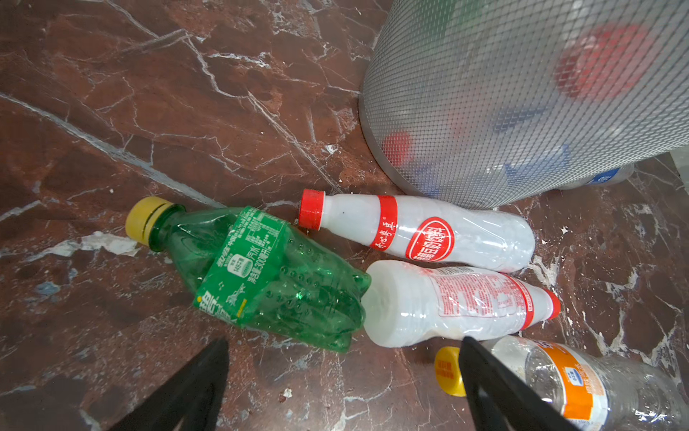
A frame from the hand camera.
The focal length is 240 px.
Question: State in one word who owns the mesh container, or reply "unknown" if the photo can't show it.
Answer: Unknown

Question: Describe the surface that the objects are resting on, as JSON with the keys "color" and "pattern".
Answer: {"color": "reddish brown", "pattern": "marble-like with pale veins"}

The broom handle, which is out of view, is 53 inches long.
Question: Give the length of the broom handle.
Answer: 53 inches

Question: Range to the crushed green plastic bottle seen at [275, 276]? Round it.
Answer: Roughly 16 cm.

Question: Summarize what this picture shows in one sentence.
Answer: Several plastic bottles, including a crushed green one and two white ones, lie on a brown marble-like surface beside a mesh bin with more items inside, with dark gripper fingers at the bottom edge.

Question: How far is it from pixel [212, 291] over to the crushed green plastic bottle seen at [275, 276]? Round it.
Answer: Roughly 4 cm.

